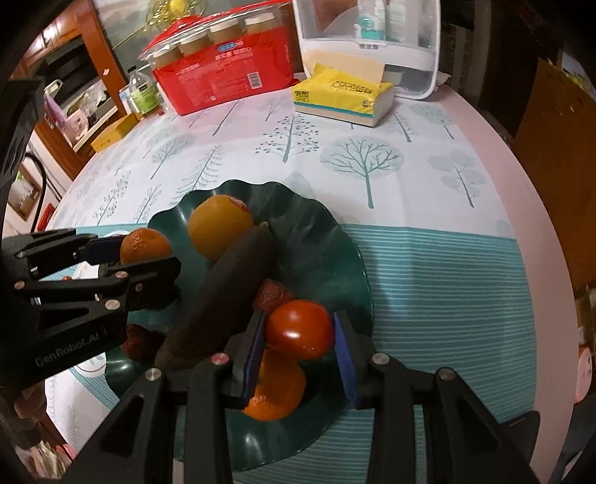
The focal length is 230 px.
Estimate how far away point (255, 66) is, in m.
0.33
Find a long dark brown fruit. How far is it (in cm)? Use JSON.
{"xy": [220, 313], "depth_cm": 12.5}
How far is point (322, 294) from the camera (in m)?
0.16
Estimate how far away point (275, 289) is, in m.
0.14
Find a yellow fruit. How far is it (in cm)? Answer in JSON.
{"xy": [222, 217], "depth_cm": 15.6}
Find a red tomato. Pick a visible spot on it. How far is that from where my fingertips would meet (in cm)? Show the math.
Where the fingertips would meet: at (300, 318), depth ~ 12.9 cm
Red tomato: at (298, 328), depth ~ 10.5 cm
Forward = object depth - fingertip depth = 10.5 - 12.9 = -2.4 cm
Right of the fingertips ~ -0.1 cm
Down from the fingertips ~ -0.2 cm
Distance = sqrt(forward**2 + right**2 + down**2) = sqrt((-2.4)**2 + (-0.1)**2 + (-0.2)**2) = 2.4 cm
